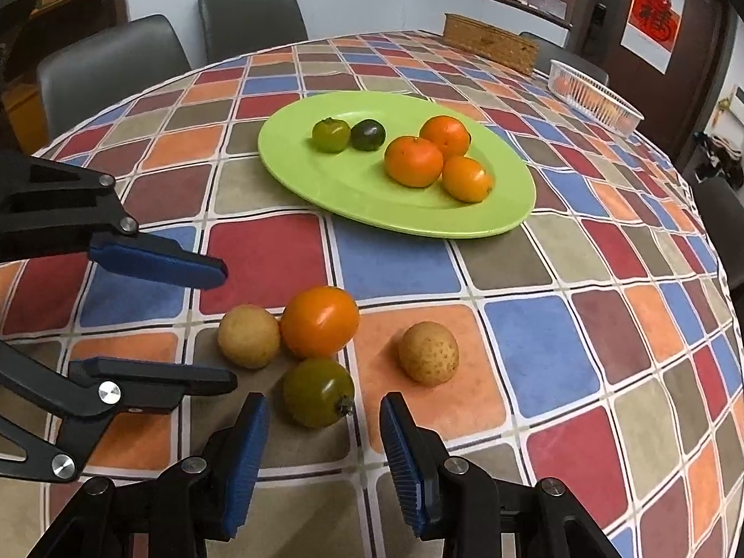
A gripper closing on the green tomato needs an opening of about 2.7 cm.
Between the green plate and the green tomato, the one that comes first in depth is the green tomato.
